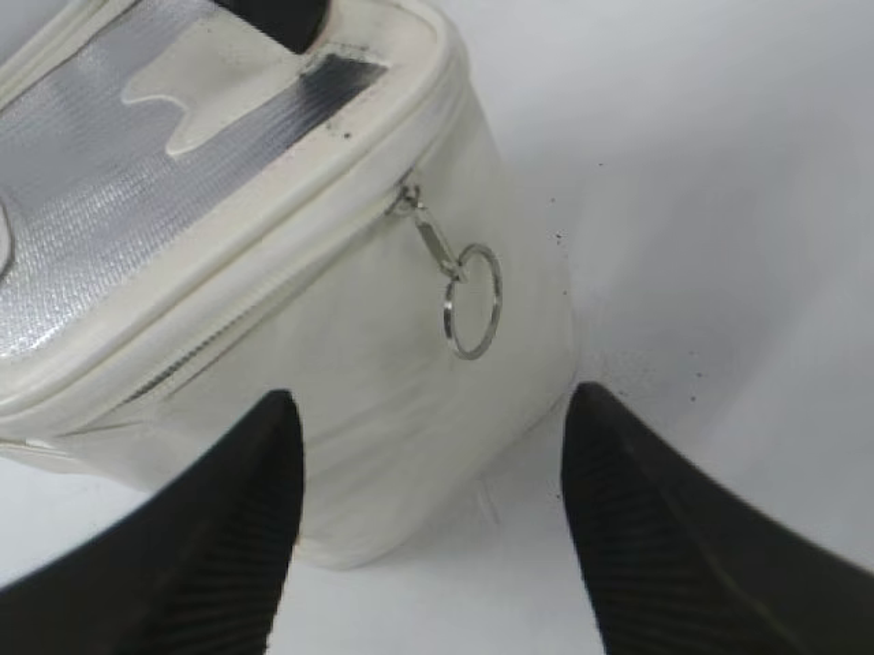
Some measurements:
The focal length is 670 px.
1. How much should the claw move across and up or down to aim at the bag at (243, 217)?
The offset is 36 millimeters to the left and 35 millimeters up.
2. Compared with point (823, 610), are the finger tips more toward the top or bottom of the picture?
The finger tips are closer to the top edge than point (823, 610).
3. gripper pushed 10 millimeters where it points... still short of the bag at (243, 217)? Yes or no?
Yes.
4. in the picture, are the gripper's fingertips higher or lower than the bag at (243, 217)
The gripper's fingertips are lower in the picture.
